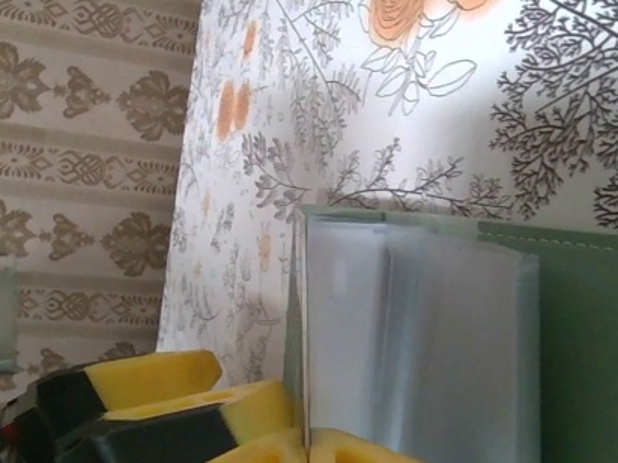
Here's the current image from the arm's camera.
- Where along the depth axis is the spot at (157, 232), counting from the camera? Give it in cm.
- Somewhere near 60.6 centimetres.
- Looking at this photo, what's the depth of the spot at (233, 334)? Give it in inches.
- The spot at (233, 334) sits about 12.6 inches away.
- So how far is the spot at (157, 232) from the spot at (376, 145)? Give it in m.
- Roughly 0.455 metres.
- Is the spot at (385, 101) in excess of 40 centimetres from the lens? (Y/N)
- N
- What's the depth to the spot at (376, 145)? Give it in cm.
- Roughly 18.9 centimetres.
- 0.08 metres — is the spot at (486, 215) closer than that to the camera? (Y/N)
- N
